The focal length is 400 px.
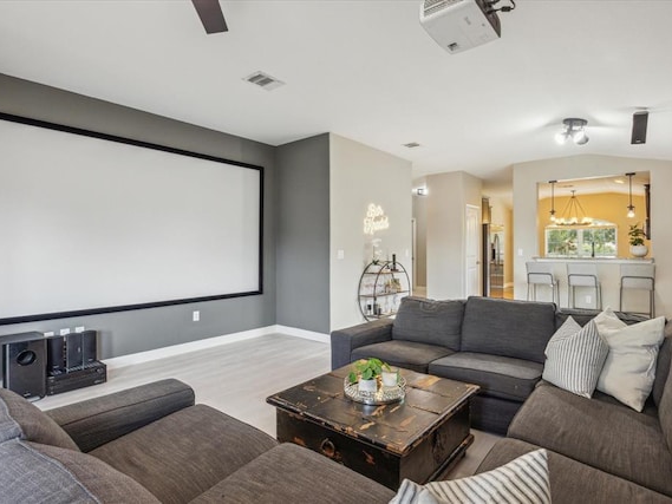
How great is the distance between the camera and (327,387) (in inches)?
92.4

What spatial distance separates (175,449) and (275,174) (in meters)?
4.79

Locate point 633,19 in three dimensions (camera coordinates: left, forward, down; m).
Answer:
(-1.89, 2.43, -1.48)

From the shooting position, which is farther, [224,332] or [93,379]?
[224,332]

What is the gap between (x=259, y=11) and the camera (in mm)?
2652

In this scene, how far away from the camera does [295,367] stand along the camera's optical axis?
416 centimetres

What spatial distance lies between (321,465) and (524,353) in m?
2.00

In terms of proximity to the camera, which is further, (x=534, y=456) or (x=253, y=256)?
(x=253, y=256)

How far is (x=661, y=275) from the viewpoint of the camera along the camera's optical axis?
5.67 meters

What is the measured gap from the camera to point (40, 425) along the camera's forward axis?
1.13 meters

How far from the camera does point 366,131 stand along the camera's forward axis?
5.19m

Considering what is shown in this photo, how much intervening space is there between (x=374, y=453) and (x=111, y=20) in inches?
126

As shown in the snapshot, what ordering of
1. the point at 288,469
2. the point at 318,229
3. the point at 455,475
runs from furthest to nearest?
the point at 318,229, the point at 455,475, the point at 288,469

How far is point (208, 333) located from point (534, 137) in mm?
5031

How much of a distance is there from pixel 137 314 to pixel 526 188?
6.32 meters

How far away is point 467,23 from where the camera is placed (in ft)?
6.57

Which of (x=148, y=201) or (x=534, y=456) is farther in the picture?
(x=148, y=201)

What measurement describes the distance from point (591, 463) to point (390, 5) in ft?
8.86

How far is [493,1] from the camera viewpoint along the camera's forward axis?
1.97m

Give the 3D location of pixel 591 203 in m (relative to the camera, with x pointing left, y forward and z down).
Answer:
(-6.91, 10.42, -1.31)

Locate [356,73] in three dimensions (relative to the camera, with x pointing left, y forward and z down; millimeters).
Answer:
(-183, 3513, -1585)

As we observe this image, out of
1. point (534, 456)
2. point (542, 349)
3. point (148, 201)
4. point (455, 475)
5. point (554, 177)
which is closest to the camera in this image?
point (534, 456)

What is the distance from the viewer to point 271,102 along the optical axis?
421cm
